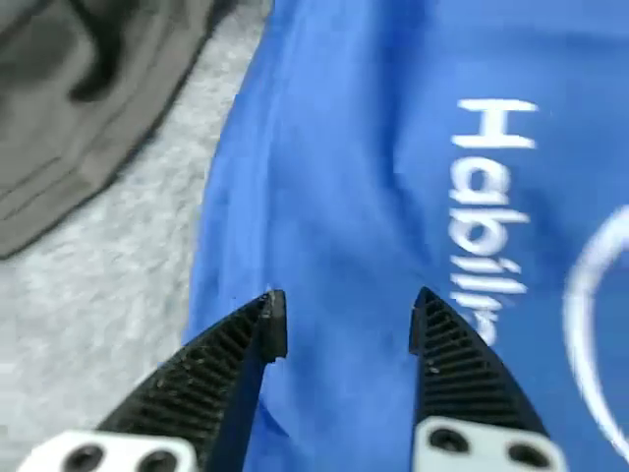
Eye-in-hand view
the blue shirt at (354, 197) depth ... 14.8 centimetres
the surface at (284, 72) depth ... 15.2 centimetres
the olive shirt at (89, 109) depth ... 15.4 centimetres
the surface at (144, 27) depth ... 15.4 centimetres
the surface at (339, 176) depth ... 14.7 centimetres
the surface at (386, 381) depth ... 15.6 centimetres
